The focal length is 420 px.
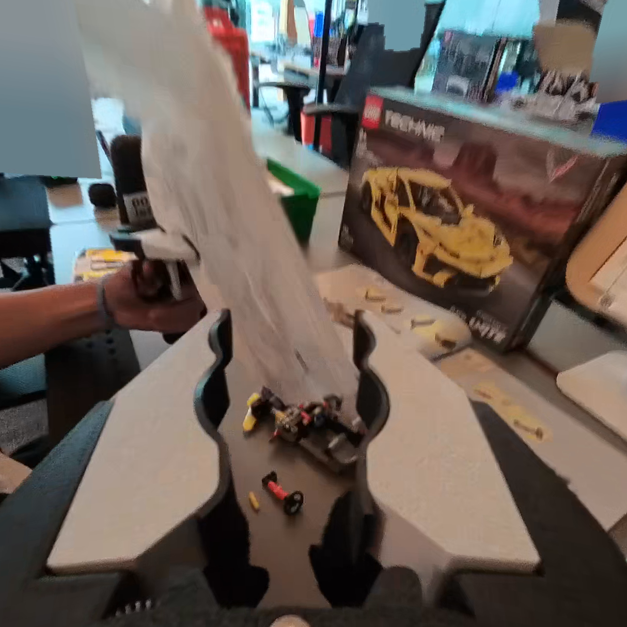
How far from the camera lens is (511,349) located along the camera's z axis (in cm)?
60.9

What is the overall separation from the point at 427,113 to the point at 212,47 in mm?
520

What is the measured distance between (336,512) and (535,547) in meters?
0.344

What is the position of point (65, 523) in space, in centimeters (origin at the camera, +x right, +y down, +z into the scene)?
(-4.0, 3.4, 6.2)

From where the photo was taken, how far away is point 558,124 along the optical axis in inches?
73.47

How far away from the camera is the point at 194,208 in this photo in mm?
274

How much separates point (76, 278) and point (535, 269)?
66.3 cm

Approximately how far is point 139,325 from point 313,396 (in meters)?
0.286

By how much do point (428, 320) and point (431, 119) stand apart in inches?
10.88

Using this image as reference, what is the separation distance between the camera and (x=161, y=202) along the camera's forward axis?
1.065ft

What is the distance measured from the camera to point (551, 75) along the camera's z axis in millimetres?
2120

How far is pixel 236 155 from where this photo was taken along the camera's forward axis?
0.191 m

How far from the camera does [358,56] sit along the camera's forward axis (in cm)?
176.7

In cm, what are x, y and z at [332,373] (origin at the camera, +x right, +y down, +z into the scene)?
(0.9, 3.1, 20.5)

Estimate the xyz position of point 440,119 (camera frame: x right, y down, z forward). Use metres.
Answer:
(0.168, -0.256, 0.602)

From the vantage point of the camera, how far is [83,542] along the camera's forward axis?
60mm

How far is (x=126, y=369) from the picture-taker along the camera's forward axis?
0.474 metres
